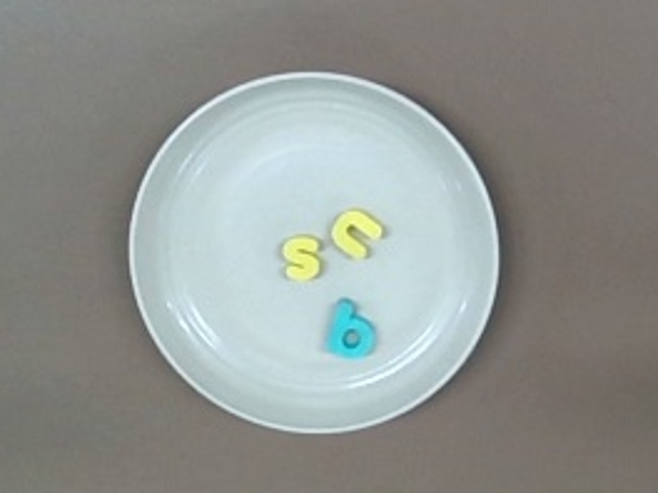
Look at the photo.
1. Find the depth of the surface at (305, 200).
approx. 53.2 centimetres
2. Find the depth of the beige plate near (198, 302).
approx. 54.9 centimetres
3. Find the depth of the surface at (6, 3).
approx. 53.6 centimetres
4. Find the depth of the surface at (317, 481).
approx. 57.4 centimetres
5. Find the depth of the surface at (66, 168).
approx. 55.2 centimetres
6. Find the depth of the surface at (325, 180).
approx. 52.8 centimetres
